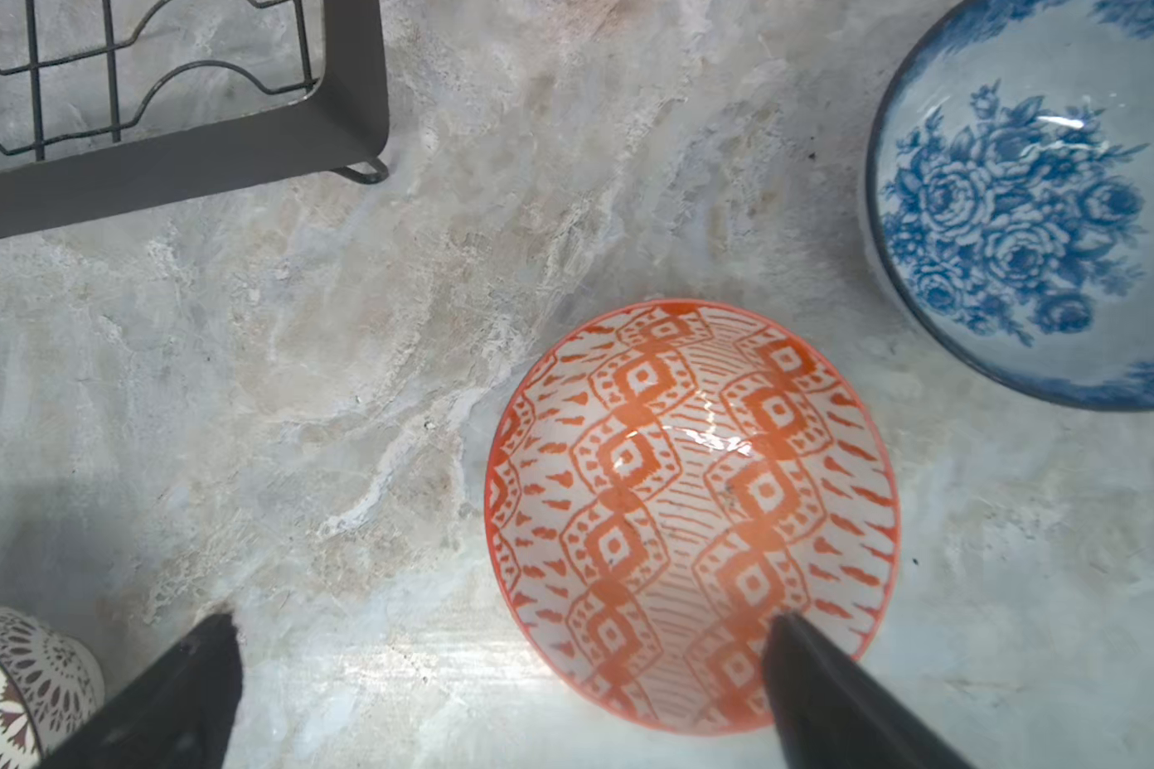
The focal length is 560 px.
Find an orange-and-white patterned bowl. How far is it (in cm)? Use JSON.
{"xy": [693, 511], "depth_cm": 20.6}
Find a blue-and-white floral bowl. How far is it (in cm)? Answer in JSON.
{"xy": [1102, 176], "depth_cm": 18.5}
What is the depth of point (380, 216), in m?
0.24
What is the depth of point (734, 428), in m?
0.20
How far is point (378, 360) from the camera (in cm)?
24.0
